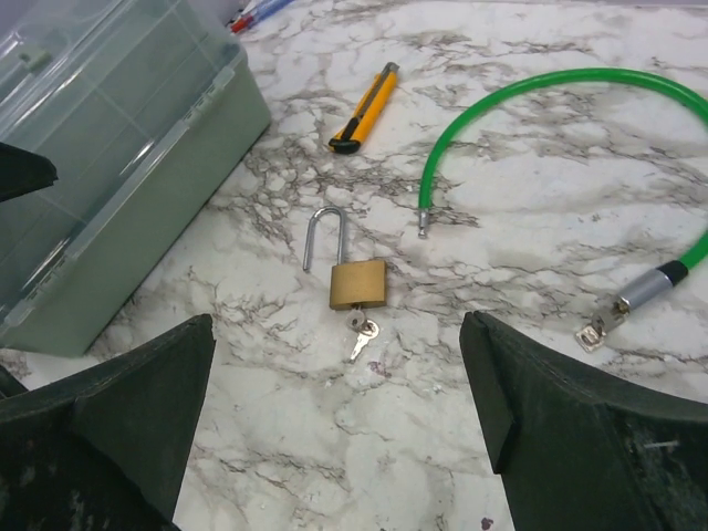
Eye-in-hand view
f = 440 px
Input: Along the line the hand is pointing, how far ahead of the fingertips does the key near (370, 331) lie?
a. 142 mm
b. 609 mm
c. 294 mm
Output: a. 142 mm
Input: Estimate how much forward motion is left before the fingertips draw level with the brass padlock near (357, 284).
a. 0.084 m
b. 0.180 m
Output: b. 0.180 m
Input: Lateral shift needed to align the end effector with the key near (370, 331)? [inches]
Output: Right: 0.7 in.
